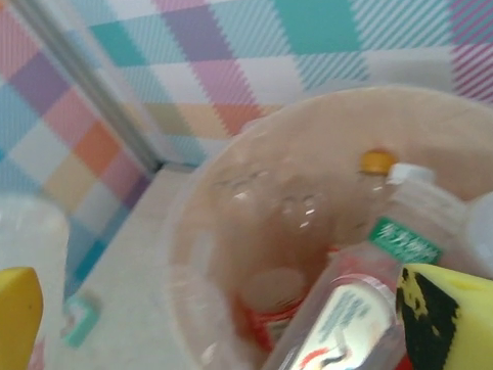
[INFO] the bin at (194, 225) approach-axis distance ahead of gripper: 7.8 inches
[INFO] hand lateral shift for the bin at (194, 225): 0.6 inches left
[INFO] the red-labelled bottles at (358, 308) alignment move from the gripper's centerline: 3.2 inches right, 4.5 inches down
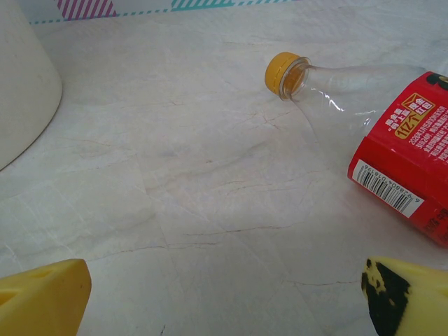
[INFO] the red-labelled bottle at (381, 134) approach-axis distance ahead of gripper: 2.2 inches
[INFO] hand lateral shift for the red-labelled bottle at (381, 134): 2.9 inches right
